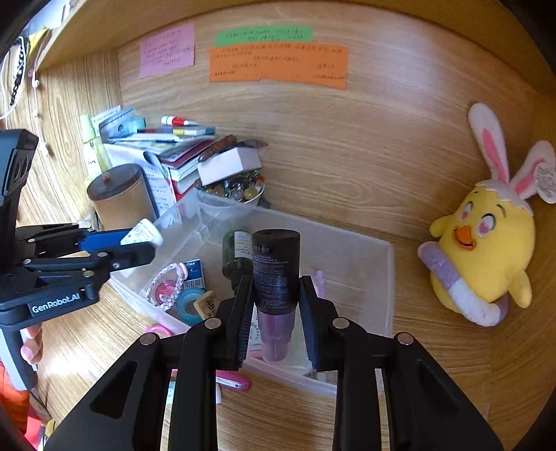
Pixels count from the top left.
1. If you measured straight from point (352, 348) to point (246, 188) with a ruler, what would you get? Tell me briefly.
Going straight from point (352, 348) to point (246, 188) covers 27.7 cm.
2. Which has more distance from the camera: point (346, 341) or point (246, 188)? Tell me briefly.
Between point (246, 188) and point (346, 341), the greater distance from the camera belongs to point (246, 188).
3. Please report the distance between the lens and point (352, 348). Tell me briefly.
From the viewpoint of this photo, point (352, 348) is 6.2 cm away.
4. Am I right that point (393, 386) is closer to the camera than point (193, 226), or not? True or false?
true
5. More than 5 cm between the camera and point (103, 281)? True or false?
true
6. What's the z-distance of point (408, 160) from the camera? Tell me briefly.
Seen from the camera, point (408, 160) lies at a depth of 24.9 cm.
